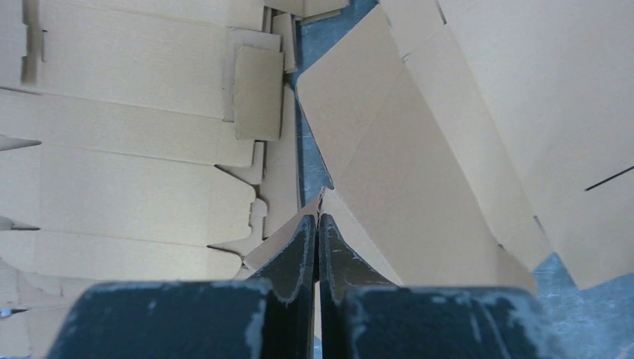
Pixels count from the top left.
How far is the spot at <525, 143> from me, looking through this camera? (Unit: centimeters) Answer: Roughly 35.4 centimeters from the viewpoint.
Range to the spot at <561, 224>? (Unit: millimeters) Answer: About 403 millimeters.
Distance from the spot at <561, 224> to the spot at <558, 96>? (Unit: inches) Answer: 6.6 inches
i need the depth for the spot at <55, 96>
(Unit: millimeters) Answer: About 315 millimeters from the camera.
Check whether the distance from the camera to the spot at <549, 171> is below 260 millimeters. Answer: No
